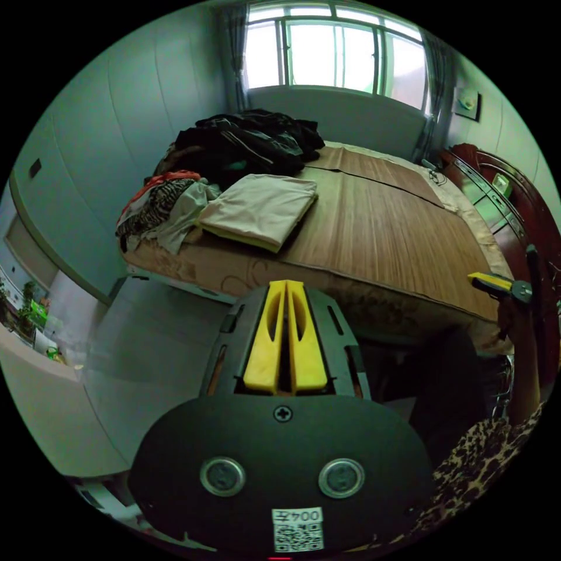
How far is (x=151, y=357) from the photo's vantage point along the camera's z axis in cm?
109.3

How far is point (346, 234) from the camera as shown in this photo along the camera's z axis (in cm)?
63.6

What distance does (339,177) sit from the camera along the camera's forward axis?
0.94 meters

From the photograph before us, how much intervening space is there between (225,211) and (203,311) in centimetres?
97.0

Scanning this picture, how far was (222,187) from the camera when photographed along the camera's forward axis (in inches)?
33.02

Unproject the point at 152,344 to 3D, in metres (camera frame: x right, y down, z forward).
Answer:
(-1.213, 0.529, 1.188)

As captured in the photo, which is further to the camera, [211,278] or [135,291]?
[135,291]

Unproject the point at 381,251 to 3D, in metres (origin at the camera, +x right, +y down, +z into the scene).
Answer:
(0.386, -0.141, 0.578)

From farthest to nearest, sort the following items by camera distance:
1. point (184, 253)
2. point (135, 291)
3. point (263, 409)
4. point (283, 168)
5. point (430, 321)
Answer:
point (135, 291), point (283, 168), point (184, 253), point (430, 321), point (263, 409)

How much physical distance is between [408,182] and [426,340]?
1.34 meters

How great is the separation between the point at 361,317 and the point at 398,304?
6.05 inches

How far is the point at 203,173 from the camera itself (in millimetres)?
776

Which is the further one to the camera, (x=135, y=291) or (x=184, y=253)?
(x=135, y=291)

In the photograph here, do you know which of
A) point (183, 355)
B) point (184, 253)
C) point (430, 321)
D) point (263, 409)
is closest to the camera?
point (263, 409)

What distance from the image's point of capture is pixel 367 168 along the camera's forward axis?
3.613 ft

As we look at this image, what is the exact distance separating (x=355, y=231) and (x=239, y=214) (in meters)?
0.48

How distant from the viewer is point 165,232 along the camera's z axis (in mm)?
630

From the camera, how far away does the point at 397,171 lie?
45.27 inches

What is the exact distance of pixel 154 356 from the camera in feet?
3.66

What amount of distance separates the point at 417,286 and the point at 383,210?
0.49 meters

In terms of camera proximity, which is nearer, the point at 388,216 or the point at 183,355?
the point at 388,216

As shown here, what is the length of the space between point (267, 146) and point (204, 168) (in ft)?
1.28

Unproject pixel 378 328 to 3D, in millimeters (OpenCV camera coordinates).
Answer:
(394, 171, 608)
